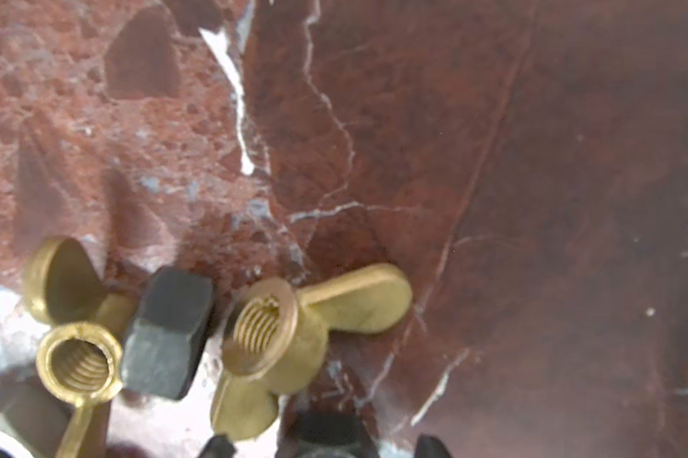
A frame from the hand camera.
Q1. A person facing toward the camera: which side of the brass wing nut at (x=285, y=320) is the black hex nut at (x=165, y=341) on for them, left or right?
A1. right

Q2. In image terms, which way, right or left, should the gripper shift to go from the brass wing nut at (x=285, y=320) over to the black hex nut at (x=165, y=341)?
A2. left

